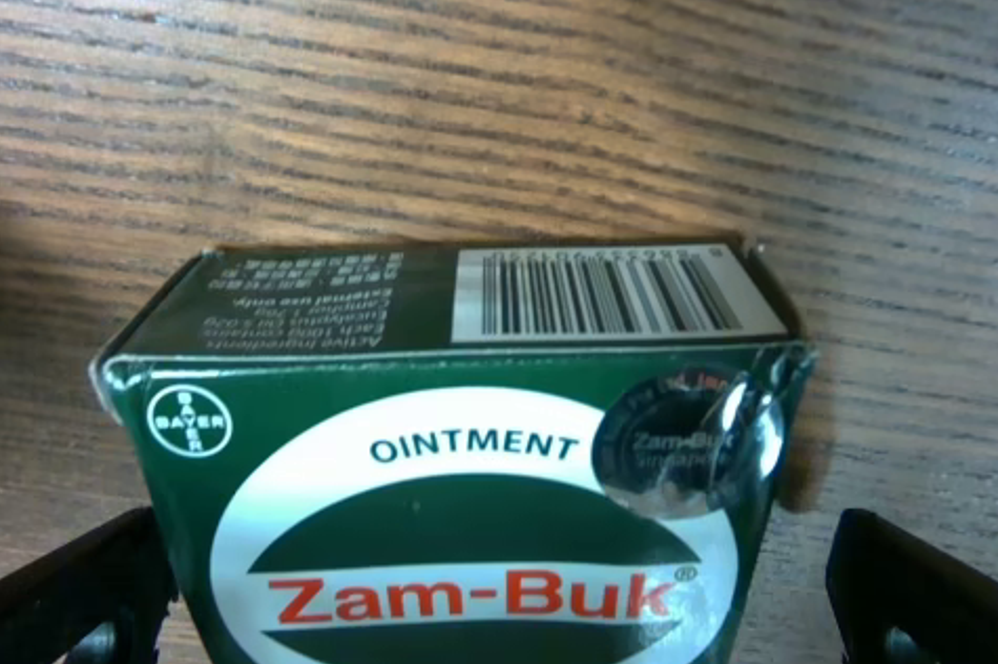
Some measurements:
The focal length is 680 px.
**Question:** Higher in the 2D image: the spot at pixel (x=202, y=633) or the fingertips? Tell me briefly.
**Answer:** In the 2D image, the fingertips appear higher than the spot at pixel (x=202, y=633).

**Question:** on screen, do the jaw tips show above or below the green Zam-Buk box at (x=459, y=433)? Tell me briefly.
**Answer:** The jaw tips appear below the green Zam-Buk box at (x=459, y=433) in the camera image.

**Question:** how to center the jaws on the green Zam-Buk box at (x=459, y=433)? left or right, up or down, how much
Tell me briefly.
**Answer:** Slide 0.3 cm to the left and 3.3 cm up.

